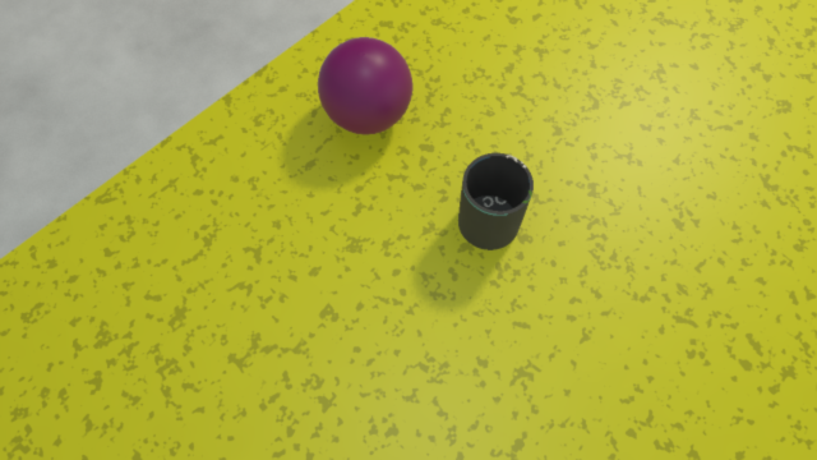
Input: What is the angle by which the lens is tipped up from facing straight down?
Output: 26 deg
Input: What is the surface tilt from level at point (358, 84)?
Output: 37 deg
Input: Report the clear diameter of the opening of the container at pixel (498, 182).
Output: 33 mm
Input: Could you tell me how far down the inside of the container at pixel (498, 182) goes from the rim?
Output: 43 mm
